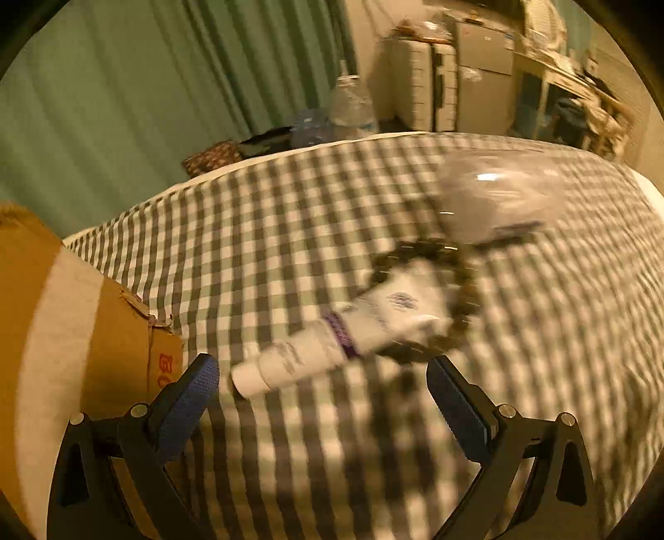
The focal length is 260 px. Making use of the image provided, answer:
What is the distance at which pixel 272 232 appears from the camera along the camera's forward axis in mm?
161

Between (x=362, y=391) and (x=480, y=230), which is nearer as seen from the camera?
(x=362, y=391)

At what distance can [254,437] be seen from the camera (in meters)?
0.100

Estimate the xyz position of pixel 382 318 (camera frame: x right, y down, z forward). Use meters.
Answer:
(0.027, 0.017, 0.113)

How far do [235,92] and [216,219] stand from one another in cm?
169.6

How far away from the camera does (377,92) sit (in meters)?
1.286

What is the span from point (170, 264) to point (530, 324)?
237 mm

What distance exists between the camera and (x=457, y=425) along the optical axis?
68 mm

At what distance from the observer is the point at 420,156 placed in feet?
0.586

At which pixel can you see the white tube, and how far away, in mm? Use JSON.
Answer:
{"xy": [332, 344], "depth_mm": 110}

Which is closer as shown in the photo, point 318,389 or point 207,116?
point 318,389

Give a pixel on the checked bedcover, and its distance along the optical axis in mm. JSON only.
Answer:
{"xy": [270, 232], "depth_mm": 161}

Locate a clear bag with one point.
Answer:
[493, 195]

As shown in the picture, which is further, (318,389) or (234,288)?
(234,288)

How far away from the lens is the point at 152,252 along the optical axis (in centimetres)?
17.2

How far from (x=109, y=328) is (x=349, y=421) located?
0.385 feet

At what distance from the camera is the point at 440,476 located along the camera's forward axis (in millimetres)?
78

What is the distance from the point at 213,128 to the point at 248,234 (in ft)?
5.059

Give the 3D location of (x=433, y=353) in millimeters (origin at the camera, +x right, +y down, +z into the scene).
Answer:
(51, 34, 108)

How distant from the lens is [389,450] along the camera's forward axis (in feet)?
0.291

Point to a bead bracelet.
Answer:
[464, 290]
